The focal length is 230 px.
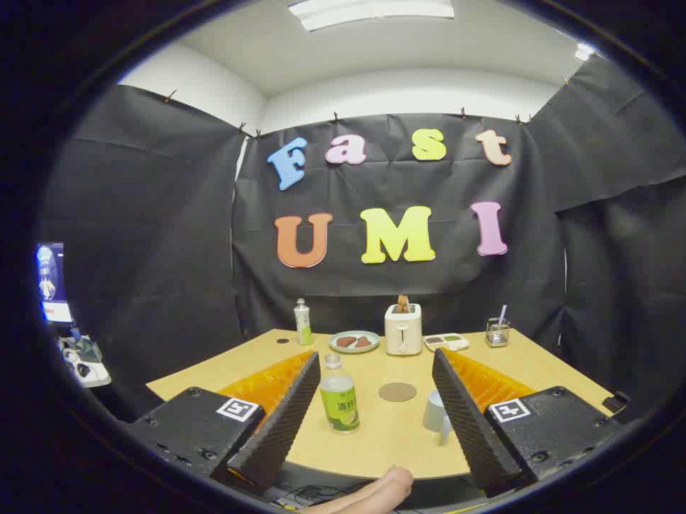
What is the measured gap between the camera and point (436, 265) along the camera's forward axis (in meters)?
0.956

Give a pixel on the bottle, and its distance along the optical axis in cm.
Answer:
(339, 395), 28.7 cm

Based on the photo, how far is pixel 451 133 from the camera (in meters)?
1.005

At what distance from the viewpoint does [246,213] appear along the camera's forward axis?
1181mm

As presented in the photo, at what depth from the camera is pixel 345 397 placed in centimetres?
28.8

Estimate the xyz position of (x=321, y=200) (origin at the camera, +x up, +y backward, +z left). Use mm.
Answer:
(323, -1132, 113)

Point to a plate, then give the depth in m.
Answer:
[354,342], 0.820 m

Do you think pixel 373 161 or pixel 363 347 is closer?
pixel 363 347

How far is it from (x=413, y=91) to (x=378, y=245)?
1.279 m

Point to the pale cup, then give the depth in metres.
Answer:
(436,412), 0.269 metres

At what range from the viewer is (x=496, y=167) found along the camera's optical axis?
0.926 meters

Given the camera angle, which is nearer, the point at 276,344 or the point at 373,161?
the point at 276,344

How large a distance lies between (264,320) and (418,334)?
0.817m

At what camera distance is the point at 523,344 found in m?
0.575

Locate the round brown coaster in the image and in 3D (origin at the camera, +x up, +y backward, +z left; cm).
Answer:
[396,390], at (-36.4, -44.5, -11.3)

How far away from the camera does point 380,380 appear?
0.515 m

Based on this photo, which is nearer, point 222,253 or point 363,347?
point 363,347

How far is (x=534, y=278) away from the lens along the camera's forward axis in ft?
2.683

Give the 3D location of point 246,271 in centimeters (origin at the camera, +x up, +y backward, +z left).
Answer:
(-8.7, -117.4, 52.7)

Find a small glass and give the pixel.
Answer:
(497, 333)

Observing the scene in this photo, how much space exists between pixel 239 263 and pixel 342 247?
0.595 metres

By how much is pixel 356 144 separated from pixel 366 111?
1.142 feet

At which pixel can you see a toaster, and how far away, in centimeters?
(402, 330), 67.3 centimeters
